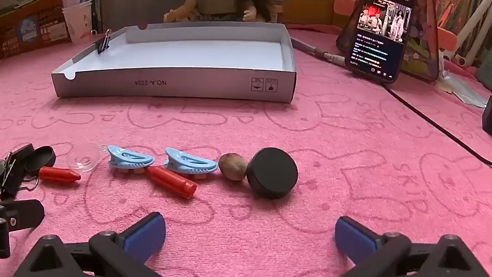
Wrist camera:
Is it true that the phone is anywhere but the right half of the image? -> no
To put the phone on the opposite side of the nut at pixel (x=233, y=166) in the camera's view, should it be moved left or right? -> left
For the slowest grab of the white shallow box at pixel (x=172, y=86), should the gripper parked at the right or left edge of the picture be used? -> right
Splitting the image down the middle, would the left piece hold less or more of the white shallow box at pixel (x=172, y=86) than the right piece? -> more
